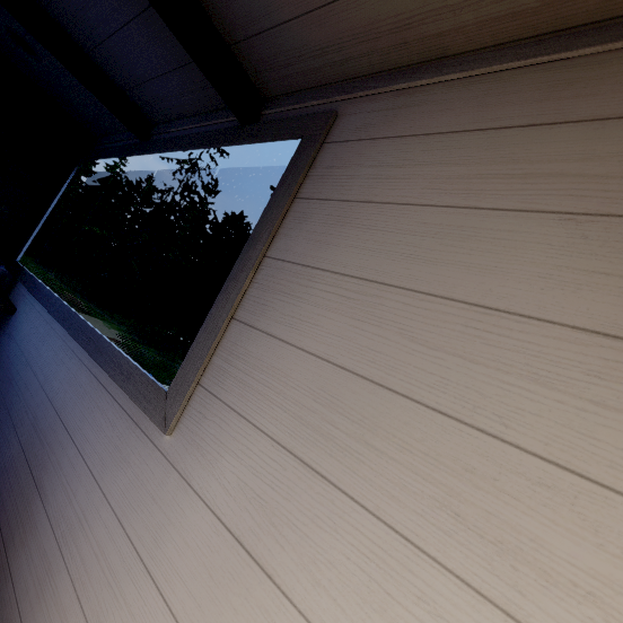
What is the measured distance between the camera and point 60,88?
102 inches

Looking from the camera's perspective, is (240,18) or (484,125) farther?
(240,18)

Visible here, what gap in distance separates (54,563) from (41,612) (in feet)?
0.39

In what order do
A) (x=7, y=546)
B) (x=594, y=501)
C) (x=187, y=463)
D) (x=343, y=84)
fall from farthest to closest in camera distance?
(x=7, y=546) → (x=343, y=84) → (x=187, y=463) → (x=594, y=501)

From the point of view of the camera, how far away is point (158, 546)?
937 mm

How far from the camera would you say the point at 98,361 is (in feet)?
4.86

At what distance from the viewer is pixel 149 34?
1.59 meters

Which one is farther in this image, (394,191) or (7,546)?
(7,546)

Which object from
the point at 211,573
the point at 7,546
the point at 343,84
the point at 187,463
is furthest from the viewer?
the point at 7,546

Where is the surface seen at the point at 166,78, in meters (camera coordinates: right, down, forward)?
(-0.71, -1.15, 1.81)

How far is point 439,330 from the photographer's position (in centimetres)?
72

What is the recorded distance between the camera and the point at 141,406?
1.19 metres

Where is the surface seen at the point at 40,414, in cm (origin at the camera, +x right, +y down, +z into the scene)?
(-119, 45, 165)

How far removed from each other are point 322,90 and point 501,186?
0.86 meters

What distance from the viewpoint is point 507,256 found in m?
0.70

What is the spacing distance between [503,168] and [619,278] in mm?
340

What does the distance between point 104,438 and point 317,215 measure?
1048 millimetres

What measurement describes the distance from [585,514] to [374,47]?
125 centimetres

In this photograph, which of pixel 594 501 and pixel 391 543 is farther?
pixel 391 543

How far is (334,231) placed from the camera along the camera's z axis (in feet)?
3.32

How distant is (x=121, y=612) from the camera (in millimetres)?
924

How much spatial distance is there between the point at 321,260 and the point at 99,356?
1058 millimetres

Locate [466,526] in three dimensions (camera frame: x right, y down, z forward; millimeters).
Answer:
(250, 344, 572)
